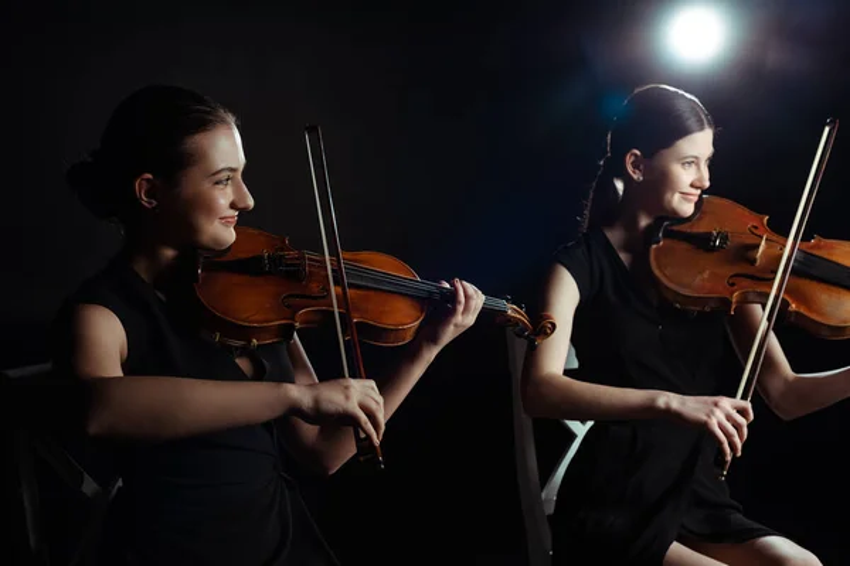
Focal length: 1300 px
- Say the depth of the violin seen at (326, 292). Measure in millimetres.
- About 2011 millimetres.
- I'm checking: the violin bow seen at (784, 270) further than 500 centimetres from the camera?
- No.
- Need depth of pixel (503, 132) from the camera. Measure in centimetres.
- That's 263 centimetres.
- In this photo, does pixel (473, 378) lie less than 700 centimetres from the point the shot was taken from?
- Yes.
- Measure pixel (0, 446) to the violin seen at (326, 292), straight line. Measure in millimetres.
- Roughly 526 millimetres.
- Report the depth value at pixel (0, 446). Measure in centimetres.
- Pixel (0, 446) sits about 186 centimetres away.
